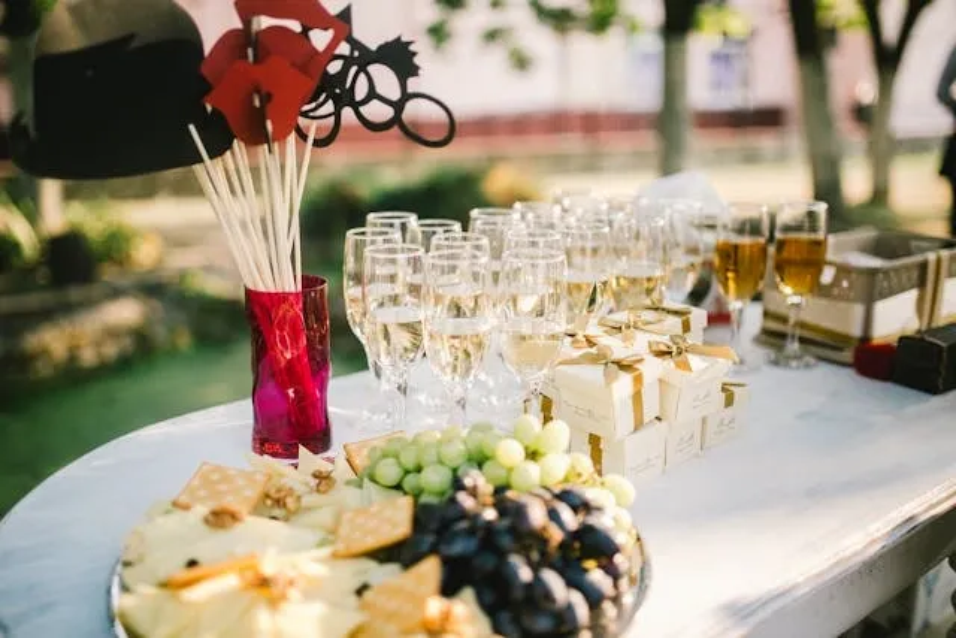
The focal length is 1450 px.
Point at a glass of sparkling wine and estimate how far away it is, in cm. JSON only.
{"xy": [357, 305], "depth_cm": 124.7}
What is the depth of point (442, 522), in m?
0.945
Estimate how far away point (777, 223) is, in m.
1.447
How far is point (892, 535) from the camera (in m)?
1.116
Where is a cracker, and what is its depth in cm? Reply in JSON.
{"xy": [223, 489], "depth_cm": 103.7}
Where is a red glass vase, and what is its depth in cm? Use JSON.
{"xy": [290, 369], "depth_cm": 120.7}
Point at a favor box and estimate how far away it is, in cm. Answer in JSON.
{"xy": [604, 390], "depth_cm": 113.9}
